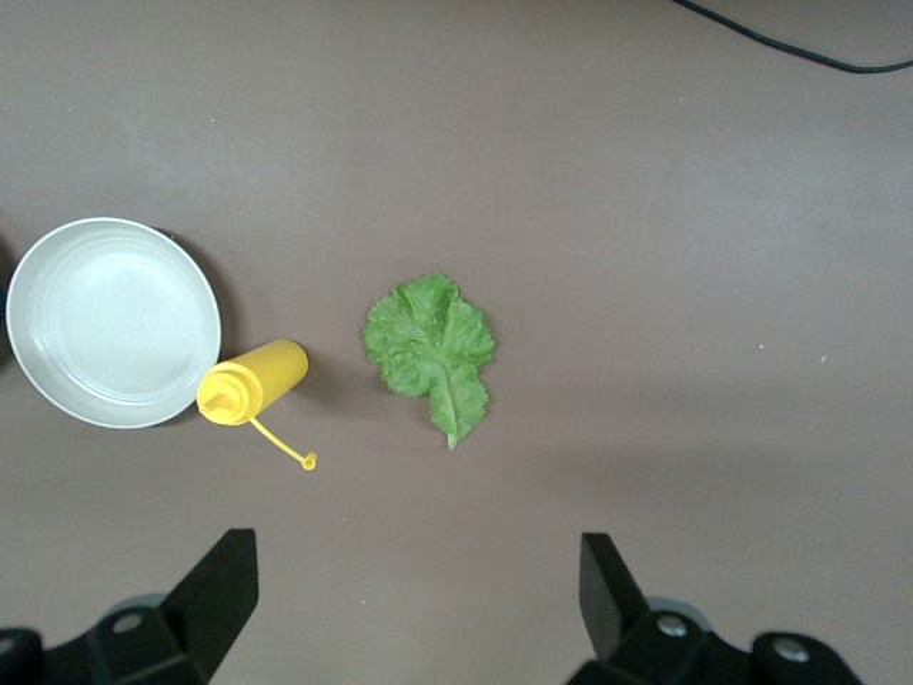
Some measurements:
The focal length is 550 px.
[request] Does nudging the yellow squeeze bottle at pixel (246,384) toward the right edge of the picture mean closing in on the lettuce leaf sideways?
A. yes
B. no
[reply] A
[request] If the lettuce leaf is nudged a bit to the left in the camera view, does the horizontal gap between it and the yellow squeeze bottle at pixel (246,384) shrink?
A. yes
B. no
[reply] A
